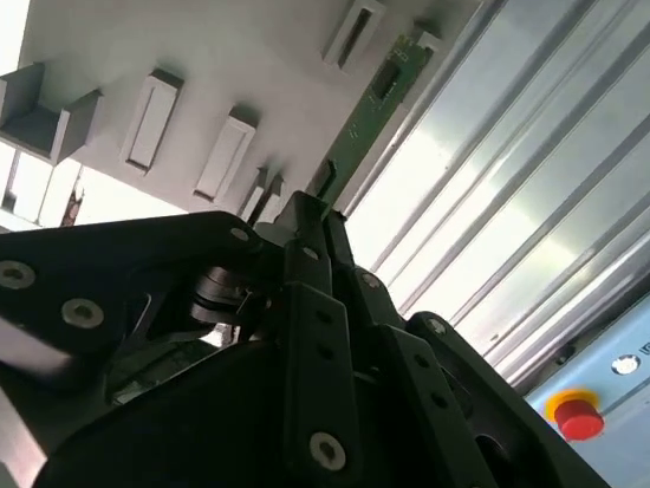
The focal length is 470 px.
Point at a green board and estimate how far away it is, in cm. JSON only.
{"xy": [408, 58], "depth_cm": 15.7}
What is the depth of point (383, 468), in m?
0.077
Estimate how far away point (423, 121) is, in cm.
27.2
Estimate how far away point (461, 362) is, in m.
0.113
